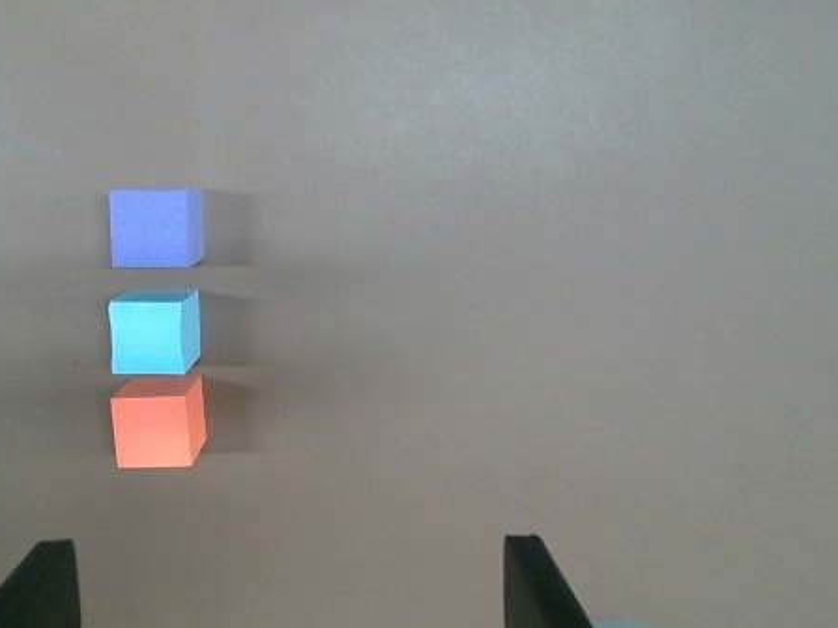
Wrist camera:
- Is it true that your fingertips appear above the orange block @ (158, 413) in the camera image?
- Nope.
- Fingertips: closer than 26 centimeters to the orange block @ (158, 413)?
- nope
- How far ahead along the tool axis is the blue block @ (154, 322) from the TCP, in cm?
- Roughly 40.6 centimeters.
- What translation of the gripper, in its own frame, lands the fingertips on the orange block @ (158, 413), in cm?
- Shift 13.3 centimeters left, 9.2 centimeters down and 41.7 centimeters forward.
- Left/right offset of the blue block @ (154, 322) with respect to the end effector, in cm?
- Looks like 13.0 centimeters left.
